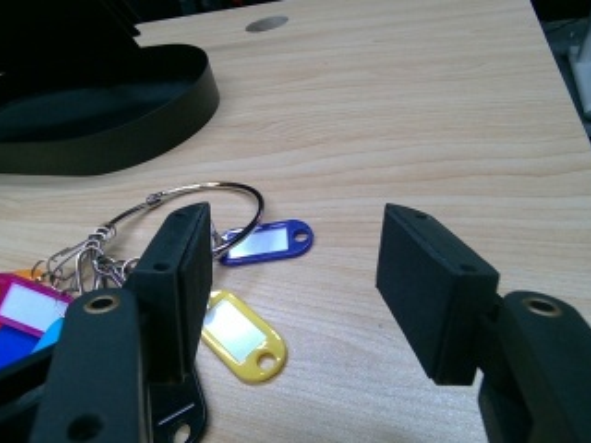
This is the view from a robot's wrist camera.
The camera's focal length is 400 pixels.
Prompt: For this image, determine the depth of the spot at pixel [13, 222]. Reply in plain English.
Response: Maybe 24.3 centimeters.

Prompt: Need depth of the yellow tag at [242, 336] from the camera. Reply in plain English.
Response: The camera is 15.2 centimeters from the yellow tag at [242, 336].

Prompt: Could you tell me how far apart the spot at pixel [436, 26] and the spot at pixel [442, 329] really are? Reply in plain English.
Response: About 34.2 centimeters.

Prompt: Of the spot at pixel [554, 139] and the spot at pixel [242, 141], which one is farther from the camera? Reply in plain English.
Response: That would be the spot at pixel [242, 141].

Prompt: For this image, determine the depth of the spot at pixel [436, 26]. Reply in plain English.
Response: Roughly 35.1 centimeters.

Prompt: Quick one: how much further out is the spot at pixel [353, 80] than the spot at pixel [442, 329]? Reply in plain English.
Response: I'd say 22.5 centimeters.

